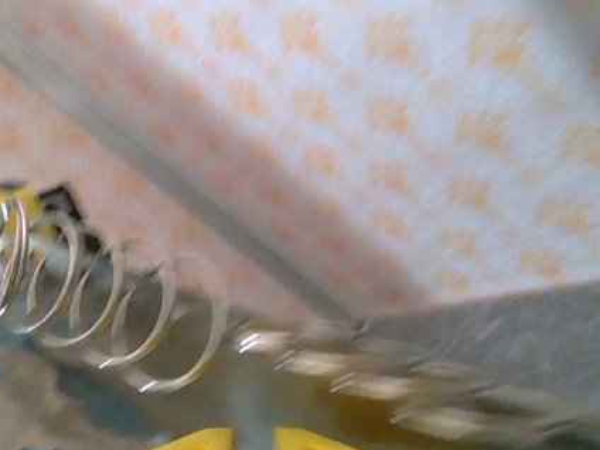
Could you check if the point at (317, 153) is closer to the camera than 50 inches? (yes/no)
Yes
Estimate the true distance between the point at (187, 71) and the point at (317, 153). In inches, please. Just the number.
7.6
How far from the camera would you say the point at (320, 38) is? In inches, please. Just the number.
21.6
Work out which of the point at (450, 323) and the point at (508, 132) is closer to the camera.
point at (508, 132)
